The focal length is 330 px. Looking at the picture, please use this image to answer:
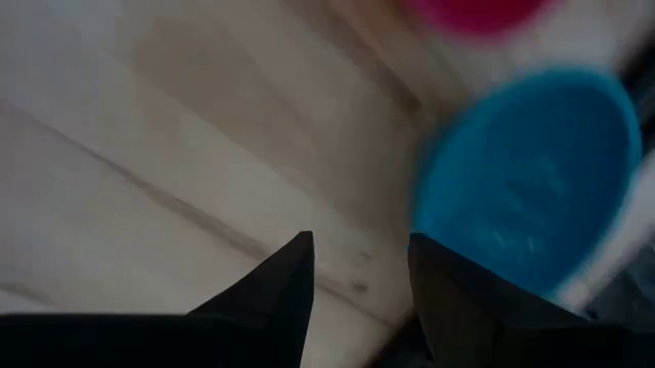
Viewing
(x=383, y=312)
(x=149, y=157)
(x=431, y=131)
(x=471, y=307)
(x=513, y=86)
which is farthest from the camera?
(x=383, y=312)

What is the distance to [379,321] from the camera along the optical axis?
0.871ft

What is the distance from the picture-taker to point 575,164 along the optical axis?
0.677 ft

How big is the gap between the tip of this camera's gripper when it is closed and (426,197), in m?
0.068

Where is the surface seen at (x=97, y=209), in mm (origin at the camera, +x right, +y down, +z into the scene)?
(-126, 13, 180)

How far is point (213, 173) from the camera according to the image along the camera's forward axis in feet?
0.628

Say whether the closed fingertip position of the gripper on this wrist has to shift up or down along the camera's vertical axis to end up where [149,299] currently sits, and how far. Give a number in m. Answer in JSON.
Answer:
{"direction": "down", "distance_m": 0.052}

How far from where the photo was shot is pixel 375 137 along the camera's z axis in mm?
212

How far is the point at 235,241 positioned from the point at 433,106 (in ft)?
0.504

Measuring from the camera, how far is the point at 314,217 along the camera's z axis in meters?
0.219

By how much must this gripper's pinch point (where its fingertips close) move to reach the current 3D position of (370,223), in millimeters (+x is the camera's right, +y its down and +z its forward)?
(19, 8, 124)

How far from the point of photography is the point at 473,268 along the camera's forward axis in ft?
0.255

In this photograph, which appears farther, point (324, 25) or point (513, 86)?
point (324, 25)

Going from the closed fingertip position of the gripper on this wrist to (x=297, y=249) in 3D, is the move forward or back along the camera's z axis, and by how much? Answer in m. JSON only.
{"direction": "back", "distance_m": 0.021}

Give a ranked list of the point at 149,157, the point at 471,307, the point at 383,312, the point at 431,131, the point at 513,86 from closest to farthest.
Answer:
the point at 471,307 < the point at 513,86 < the point at 149,157 < the point at 431,131 < the point at 383,312

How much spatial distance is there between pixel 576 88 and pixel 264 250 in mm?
198

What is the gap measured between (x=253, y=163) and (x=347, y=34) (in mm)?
91

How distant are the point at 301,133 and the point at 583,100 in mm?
154

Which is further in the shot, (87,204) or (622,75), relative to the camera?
(622,75)

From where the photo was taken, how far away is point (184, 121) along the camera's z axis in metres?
0.178

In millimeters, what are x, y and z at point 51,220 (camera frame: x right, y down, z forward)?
(-148, 19, 176)

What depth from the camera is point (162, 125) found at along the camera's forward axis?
176mm

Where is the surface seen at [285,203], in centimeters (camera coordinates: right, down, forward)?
(-2.7, 1.2, 21.0)

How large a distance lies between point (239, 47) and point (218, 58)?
1.3cm

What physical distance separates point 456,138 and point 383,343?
0.193 meters

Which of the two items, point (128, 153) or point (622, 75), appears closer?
point (128, 153)

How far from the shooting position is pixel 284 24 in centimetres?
17.7
